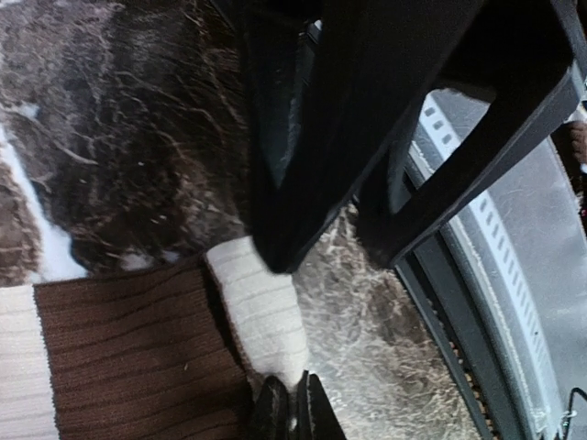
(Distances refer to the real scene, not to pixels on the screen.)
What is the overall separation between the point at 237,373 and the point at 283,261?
0.048m

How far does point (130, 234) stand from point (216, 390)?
0.057m

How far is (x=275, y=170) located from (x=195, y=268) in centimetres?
4.5

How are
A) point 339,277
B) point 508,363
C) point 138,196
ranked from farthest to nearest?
point 508,363, point 339,277, point 138,196

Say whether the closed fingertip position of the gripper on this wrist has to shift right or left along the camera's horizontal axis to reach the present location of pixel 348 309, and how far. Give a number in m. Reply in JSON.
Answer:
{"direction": "right", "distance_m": 0.023}

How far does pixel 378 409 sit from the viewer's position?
11.6 cm

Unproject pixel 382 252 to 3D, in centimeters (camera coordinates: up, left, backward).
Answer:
(-0.9, -2.9, -9.2)

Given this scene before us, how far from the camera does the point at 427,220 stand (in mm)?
78

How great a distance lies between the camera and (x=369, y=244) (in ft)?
0.320

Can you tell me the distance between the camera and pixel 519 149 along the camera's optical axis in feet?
0.202

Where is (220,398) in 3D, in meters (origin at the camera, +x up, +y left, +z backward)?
(-0.056, 0.021, -0.088)

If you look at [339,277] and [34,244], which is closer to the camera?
[34,244]

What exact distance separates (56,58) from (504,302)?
288 mm

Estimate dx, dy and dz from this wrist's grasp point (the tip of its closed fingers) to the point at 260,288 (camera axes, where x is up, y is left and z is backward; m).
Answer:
(0.032, 0.011, -0.011)

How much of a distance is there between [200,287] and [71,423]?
0.202 feet

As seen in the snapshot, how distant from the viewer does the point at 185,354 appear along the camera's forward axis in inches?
3.45

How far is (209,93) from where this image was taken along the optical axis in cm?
12.1

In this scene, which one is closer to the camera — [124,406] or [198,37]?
[124,406]

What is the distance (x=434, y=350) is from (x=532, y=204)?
227 millimetres

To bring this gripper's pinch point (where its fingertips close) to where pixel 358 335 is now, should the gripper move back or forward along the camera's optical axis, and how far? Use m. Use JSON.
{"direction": "forward", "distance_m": 0.029}

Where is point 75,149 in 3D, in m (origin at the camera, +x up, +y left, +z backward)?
(0.025, 0.073, -0.090)

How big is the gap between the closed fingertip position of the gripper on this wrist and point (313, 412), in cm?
2.5

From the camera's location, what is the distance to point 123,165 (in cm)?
9.8

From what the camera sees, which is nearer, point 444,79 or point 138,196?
point 444,79

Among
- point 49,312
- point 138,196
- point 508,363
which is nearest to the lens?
point 49,312

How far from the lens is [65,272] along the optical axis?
80mm

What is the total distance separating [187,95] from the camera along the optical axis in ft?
0.381
